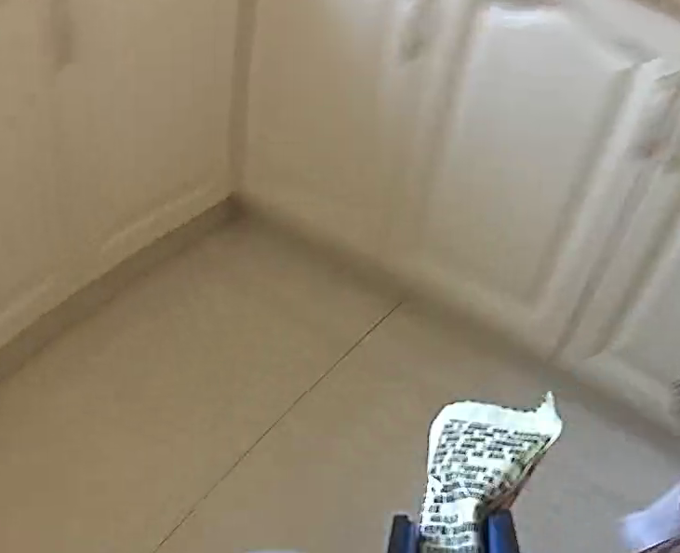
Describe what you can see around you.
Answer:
I'm looking down at a beige tiled floor where two rows of pale, panelled cabinets meet in a corner. My gripper's dark jaws are at the bottom of the view, with a crumpled, whitish piece covered in dark print between them. Something pale and only partly visible is at the lower right edge.
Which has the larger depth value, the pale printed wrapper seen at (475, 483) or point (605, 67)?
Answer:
Point (605, 67)
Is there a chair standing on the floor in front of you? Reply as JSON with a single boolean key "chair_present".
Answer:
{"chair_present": false}
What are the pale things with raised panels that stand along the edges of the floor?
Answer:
Cabinets
